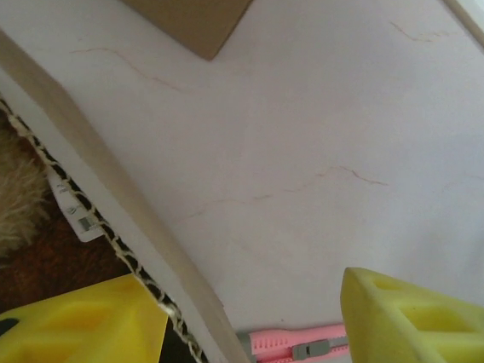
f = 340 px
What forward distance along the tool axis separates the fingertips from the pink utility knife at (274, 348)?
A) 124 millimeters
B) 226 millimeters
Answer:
A)
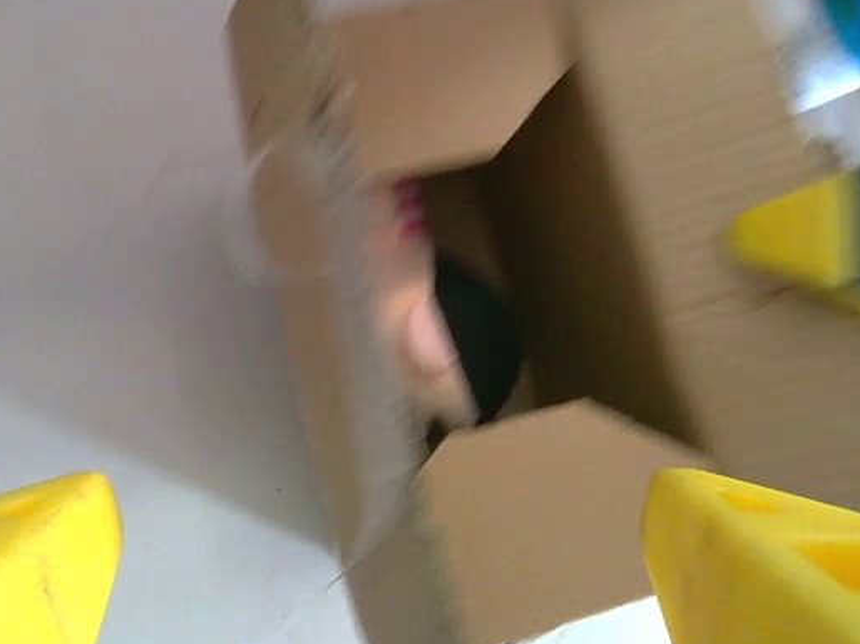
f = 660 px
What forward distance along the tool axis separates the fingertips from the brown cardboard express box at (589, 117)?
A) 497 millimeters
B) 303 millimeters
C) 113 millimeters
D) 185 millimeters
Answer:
D)
